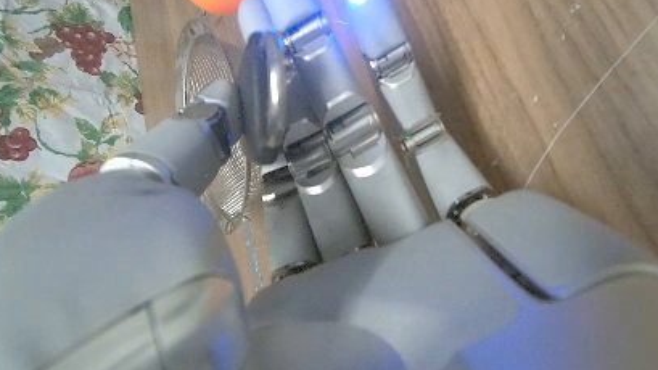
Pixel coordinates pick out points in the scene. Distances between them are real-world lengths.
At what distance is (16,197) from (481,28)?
0.55 meters

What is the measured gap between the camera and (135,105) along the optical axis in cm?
59.9

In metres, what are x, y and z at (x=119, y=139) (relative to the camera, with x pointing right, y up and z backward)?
(-0.321, 0.067, -0.564)

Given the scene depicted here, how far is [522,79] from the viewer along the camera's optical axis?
0.492ft

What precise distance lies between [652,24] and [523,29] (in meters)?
0.04

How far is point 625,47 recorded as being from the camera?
123 mm

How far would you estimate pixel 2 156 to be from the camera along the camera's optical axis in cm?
46.9

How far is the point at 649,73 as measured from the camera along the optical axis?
0.389 feet

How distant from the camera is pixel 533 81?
5.78 inches

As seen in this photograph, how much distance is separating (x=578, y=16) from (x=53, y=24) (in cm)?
70.7

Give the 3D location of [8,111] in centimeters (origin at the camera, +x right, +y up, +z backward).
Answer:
(-42.5, 9.1, -49.0)

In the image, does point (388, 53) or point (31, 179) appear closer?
point (388, 53)

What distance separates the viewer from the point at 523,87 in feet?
0.49

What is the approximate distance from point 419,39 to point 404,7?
21 mm

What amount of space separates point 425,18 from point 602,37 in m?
0.08

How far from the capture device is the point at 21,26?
539 mm

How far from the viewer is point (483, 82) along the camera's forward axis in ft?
0.54

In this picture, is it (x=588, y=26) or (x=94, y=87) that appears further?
(x=94, y=87)

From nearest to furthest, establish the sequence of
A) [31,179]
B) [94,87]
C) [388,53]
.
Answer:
[388,53] → [31,179] → [94,87]

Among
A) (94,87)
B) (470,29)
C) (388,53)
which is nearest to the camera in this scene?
(388,53)

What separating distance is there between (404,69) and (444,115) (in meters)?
0.07

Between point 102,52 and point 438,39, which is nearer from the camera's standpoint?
point 438,39

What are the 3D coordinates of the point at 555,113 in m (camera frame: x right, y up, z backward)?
(0.092, 0.027, -0.141)
